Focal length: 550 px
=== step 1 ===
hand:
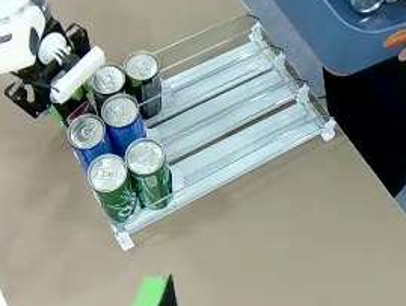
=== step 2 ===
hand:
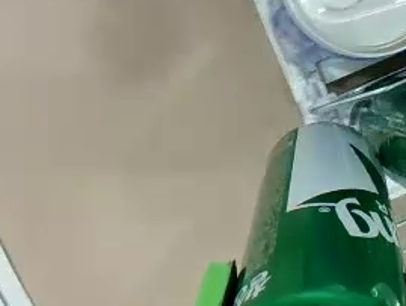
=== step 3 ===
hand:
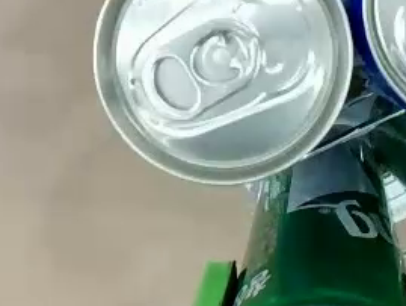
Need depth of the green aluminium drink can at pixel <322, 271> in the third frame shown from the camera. 0.113 m
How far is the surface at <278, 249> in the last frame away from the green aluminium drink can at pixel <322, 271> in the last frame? 0.018 m
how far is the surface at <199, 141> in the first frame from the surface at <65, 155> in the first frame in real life 0.220 m
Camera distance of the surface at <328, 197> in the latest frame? 0.147 m
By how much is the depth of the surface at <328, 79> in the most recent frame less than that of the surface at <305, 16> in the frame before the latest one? 0.047 m
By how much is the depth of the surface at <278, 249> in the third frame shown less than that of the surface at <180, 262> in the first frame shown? 0.650 m
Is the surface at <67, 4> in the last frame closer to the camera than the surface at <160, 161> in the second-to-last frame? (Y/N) Y
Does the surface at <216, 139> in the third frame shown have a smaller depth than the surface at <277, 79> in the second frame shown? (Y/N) Y
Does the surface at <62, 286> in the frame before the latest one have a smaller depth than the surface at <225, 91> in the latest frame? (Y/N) N
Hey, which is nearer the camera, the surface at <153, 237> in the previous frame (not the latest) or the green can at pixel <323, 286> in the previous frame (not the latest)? the green can at pixel <323, 286> in the previous frame (not the latest)
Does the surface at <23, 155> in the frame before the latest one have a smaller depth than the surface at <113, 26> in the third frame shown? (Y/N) N
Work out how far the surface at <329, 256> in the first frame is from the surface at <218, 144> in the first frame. 0.246 m
